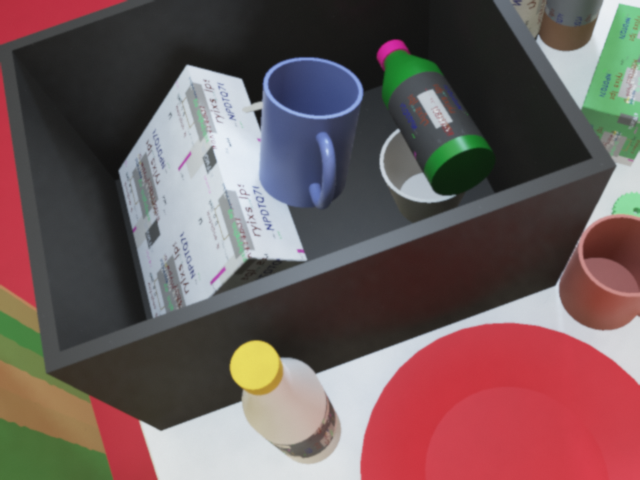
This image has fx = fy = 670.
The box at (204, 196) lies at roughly 579 mm from the camera.
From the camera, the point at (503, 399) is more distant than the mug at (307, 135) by 93 mm.
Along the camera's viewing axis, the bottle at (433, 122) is 573 mm out.
